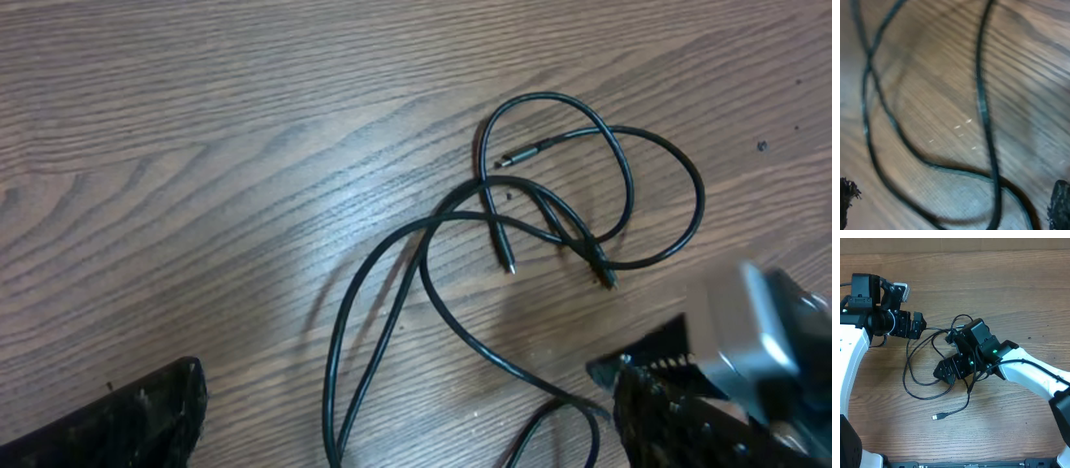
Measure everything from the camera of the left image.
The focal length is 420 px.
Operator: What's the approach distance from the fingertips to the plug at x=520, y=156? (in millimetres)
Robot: 211 mm.
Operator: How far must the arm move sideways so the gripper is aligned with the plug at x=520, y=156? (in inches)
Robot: 3 in to the right, roughly.
